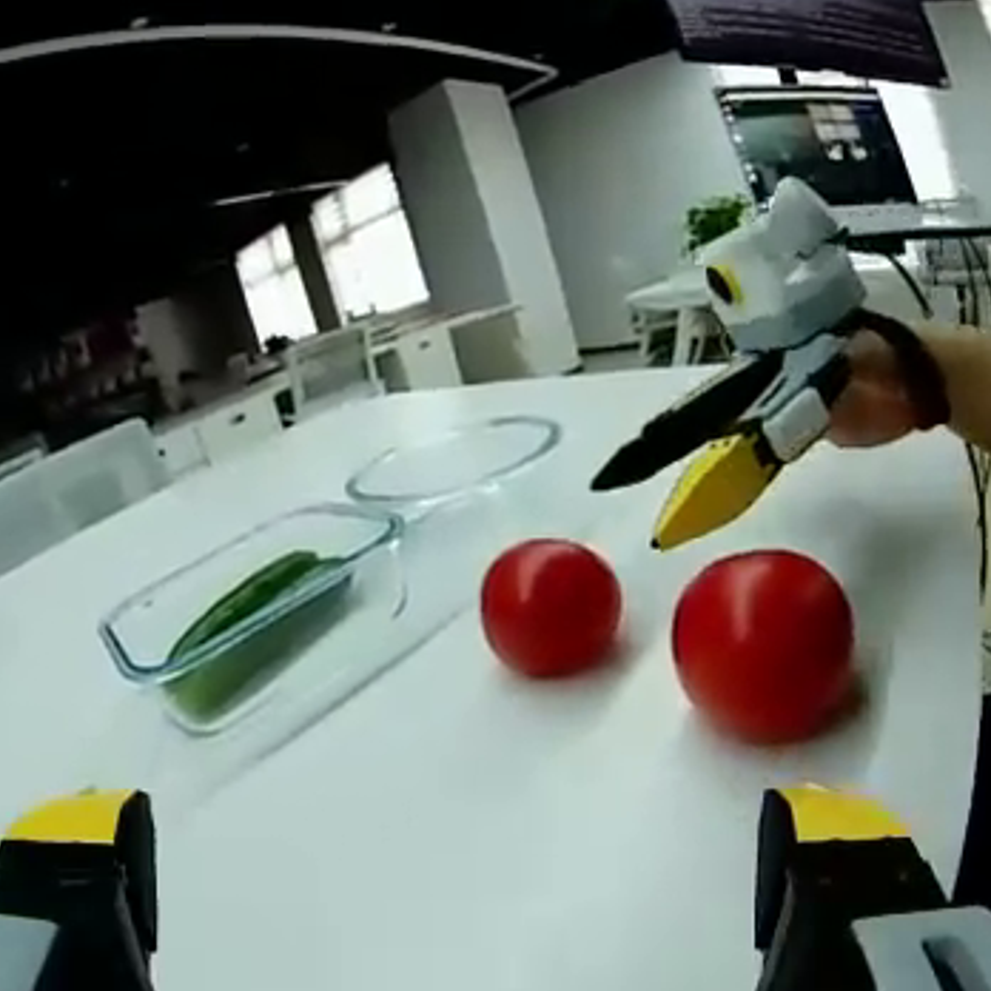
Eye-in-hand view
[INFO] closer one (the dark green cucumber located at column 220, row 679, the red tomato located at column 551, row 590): red tomato
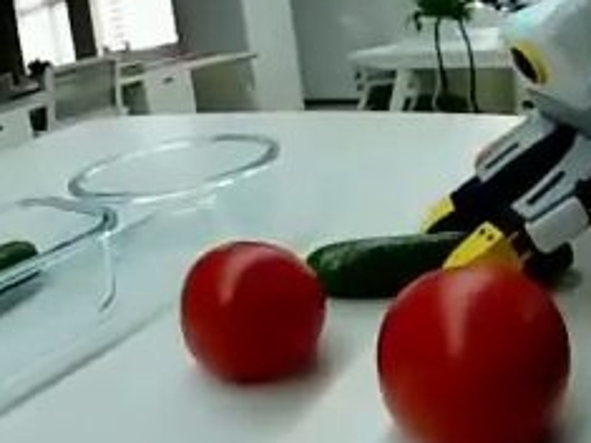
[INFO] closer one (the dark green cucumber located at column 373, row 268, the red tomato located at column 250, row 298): red tomato
